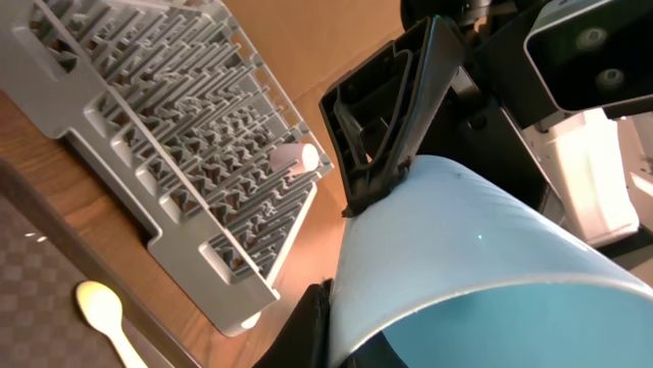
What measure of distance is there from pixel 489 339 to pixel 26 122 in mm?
460

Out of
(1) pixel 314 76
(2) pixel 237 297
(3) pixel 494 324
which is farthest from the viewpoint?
(1) pixel 314 76

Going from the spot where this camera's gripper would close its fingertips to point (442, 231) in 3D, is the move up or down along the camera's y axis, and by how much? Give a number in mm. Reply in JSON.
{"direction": "up", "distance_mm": 23}

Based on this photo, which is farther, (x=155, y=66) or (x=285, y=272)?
(x=285, y=272)

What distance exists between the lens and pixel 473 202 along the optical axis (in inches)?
3.59

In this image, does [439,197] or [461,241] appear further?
[439,197]

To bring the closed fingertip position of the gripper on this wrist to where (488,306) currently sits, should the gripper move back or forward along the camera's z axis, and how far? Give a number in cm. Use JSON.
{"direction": "forward", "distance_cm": 2.9}

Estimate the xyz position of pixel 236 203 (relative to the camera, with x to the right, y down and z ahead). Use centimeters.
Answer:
(-15.8, 3.2, 56.4)

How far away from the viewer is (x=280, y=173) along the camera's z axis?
0.66 m

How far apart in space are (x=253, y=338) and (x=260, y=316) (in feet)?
0.13

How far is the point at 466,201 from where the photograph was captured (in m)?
0.09

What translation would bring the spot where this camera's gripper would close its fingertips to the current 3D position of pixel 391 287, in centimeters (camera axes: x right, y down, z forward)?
(1.4, -1.2, -2.6)

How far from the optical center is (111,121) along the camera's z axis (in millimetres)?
348

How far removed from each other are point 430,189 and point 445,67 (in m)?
0.05

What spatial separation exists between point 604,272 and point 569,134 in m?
0.23

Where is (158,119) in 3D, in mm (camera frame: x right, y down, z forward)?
(-258, -100, 500)

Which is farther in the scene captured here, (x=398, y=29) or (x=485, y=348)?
(x=398, y=29)

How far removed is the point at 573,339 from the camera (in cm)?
10.5

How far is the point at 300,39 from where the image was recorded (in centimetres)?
82.7

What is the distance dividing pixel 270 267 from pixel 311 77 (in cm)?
54.8

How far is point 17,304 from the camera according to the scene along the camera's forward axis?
0.889 ft

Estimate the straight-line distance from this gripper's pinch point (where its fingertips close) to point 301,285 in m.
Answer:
0.58

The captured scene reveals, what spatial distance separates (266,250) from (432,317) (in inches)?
16.89

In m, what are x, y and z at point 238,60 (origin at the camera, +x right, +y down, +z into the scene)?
(-0.195, -0.268, 0.712)

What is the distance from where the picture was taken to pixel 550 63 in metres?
0.14

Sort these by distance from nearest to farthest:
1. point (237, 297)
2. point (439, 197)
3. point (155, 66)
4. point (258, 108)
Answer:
point (439, 197) → point (237, 297) → point (155, 66) → point (258, 108)

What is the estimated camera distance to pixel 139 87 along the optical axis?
493 mm
